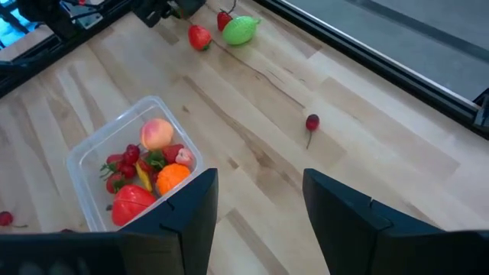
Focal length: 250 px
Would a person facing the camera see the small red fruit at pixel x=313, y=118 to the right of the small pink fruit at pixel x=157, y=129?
no
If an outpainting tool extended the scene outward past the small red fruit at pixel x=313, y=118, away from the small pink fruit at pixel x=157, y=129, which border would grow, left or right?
right
